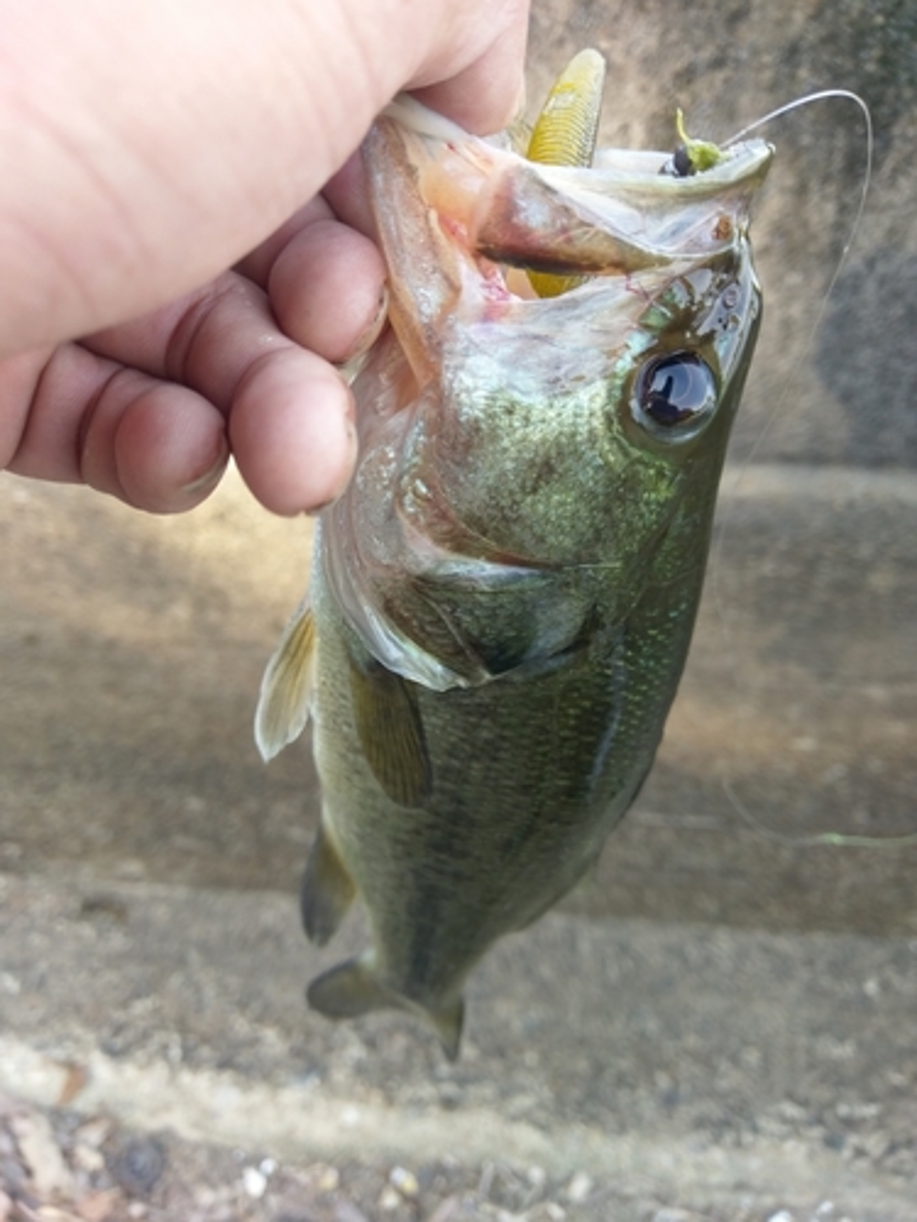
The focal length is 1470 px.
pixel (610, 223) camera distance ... 280 millimeters
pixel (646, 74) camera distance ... 416 millimeters
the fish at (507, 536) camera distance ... 314 millimeters
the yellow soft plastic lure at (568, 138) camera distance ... 291 millimeters
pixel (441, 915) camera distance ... 432 millimeters
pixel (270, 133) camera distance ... 253 millimeters
